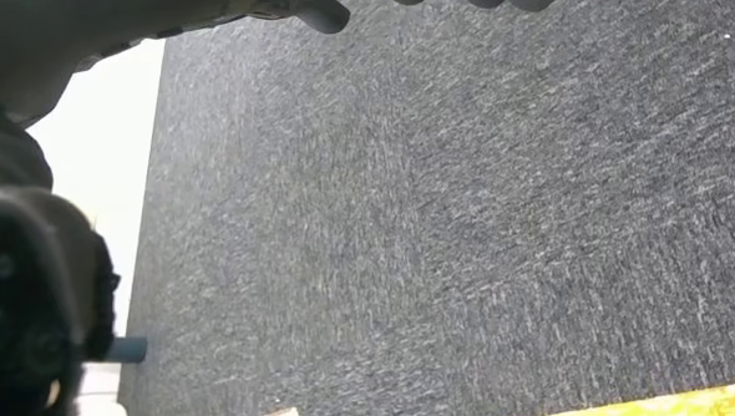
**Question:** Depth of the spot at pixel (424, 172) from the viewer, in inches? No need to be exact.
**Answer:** The depth is 30 inches.

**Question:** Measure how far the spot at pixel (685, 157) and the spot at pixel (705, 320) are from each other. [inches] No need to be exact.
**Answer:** Roughly 6 inches.

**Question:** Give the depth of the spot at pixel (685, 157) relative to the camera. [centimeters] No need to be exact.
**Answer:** Maybe 50 centimeters.

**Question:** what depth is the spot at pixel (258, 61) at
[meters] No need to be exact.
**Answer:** Its depth is about 1.24 meters.

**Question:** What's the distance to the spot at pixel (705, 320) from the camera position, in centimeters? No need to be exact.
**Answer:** 46 centimeters.

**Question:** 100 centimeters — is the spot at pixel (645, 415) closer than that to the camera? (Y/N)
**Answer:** Y

